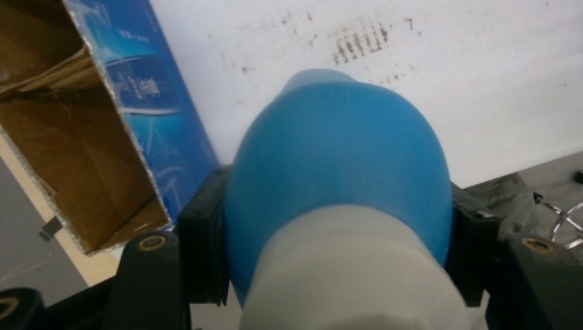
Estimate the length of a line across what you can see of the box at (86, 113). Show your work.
Real size ≈ 17.5 cm
Endpoints: (13, 145), (177, 74)
Size in pixels = √((177 - 13)² + (145 - 74)²) = 179 px
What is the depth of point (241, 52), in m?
0.379
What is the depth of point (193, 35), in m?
0.372
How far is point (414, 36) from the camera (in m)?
0.374
